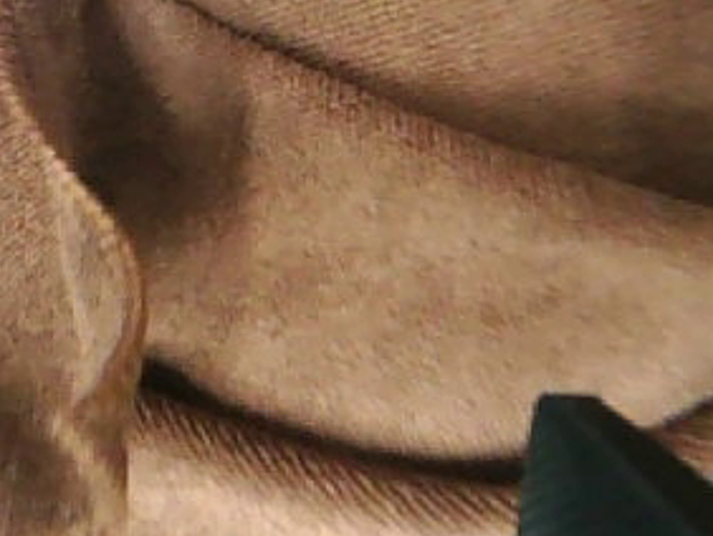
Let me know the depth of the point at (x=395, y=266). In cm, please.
18 cm.
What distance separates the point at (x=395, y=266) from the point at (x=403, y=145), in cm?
2 cm.
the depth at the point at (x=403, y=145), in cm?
17 cm.
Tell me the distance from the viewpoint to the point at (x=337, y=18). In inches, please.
7 in.
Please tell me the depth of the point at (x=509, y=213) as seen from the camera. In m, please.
0.17 m.
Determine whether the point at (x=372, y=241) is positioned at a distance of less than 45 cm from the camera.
Yep.
